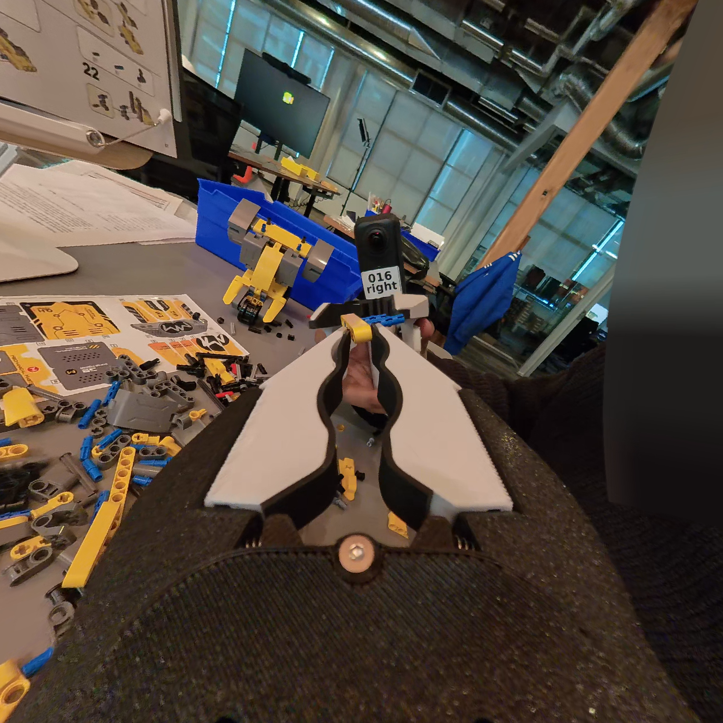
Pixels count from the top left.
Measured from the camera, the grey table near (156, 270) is 402 millimetres away.
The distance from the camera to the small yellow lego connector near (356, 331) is 135 millimetres.
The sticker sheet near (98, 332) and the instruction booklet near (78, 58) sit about 207 millimetres from each other.
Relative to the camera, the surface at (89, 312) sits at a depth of 288 millimetres.
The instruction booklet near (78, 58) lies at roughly 227 millimetres from the camera.
